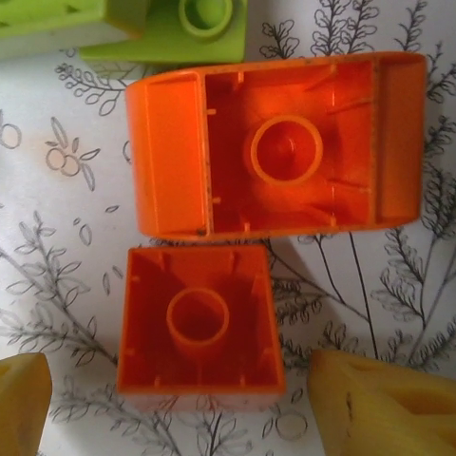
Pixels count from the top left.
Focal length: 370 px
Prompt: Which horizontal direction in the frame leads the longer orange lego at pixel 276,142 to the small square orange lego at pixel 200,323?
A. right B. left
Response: B. left

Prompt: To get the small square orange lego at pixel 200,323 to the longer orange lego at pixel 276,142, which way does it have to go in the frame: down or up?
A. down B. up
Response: B. up

